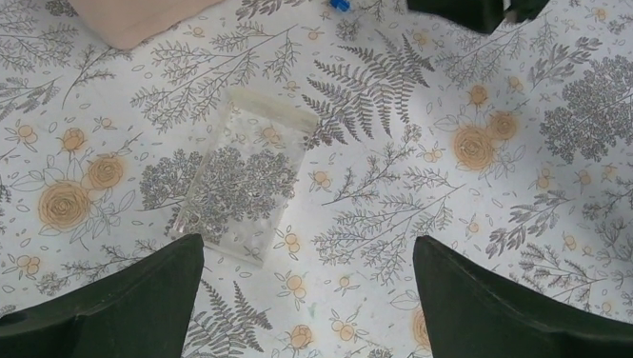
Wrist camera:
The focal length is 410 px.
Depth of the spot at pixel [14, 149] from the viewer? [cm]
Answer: 33.4 cm
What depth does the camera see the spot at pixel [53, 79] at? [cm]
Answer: 35.2 cm
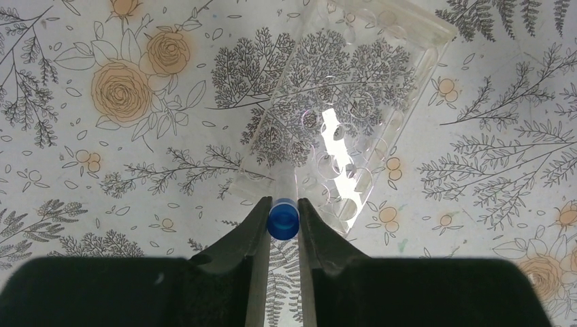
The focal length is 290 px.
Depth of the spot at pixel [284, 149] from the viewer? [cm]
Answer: 19.8 cm
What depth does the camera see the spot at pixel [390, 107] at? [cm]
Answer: 19.4 cm
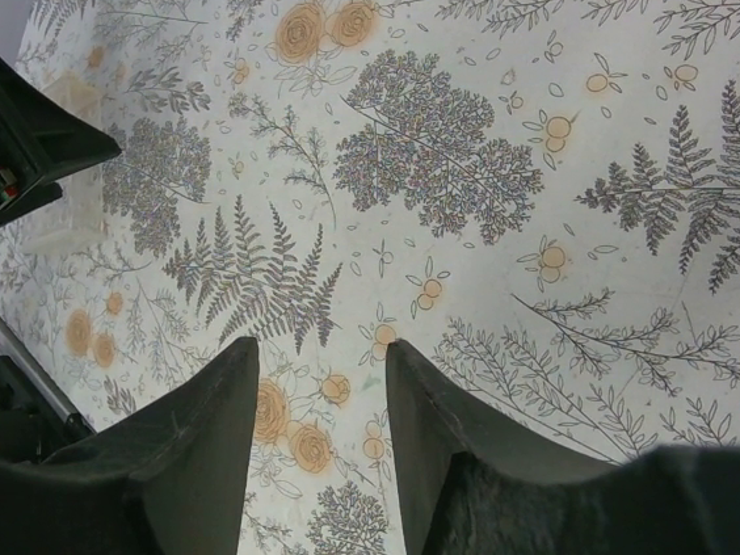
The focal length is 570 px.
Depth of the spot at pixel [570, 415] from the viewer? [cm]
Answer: 25.6 cm
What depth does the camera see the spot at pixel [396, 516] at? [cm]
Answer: 29.5 cm
